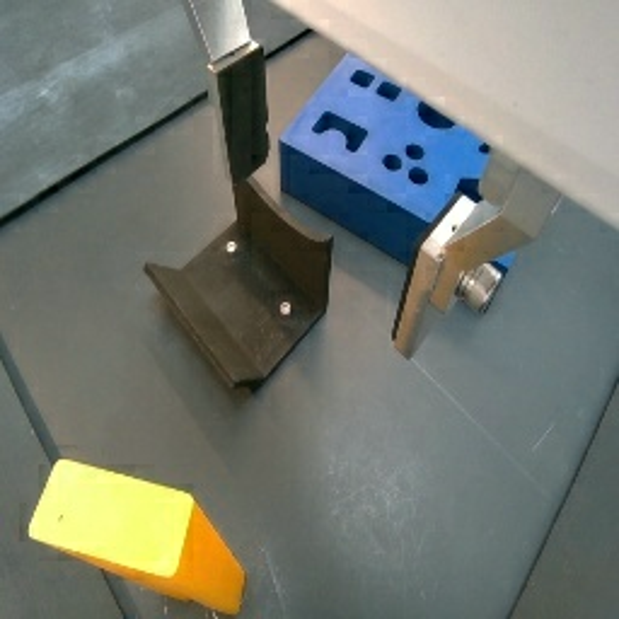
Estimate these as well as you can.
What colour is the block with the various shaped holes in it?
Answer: Blue
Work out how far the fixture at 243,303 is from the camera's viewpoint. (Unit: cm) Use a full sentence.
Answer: From the viewpoint of this photo, the fixture at 243,303 is 34.1 cm away.
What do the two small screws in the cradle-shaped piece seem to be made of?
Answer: Shiny metal
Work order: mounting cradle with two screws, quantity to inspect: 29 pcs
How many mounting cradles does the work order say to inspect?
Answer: The work order says to inspect 29 pcs.
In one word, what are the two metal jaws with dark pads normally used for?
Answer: Gripping
